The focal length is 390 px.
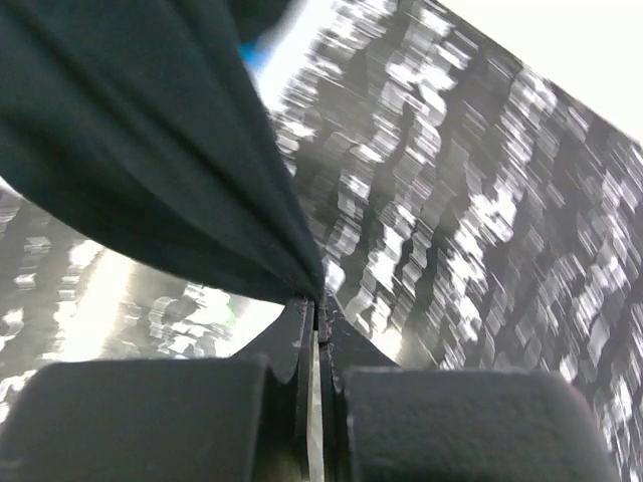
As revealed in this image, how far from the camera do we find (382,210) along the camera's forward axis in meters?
0.437

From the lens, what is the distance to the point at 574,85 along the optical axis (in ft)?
1.645

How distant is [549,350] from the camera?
1.707 feet

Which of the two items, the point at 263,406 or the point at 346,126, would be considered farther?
the point at 346,126

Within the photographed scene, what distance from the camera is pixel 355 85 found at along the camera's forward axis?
0.420 m

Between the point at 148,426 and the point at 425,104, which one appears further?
the point at 425,104

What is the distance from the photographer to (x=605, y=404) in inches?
21.92

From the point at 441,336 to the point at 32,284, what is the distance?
425mm

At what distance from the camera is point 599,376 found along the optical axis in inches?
21.65

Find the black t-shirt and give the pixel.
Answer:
[151, 152]

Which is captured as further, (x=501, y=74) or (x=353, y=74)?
(x=501, y=74)

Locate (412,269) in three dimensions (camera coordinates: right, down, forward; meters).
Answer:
(0.103, 0.029, 0.453)

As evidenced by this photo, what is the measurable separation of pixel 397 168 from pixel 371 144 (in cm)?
4.1

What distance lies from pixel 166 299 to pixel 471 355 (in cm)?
36.2

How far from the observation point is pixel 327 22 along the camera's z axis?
0.407m

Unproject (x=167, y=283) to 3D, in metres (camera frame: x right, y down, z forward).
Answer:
(-0.150, 0.037, 0.375)

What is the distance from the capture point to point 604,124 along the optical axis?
1.733 ft

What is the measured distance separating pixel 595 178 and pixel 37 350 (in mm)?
679
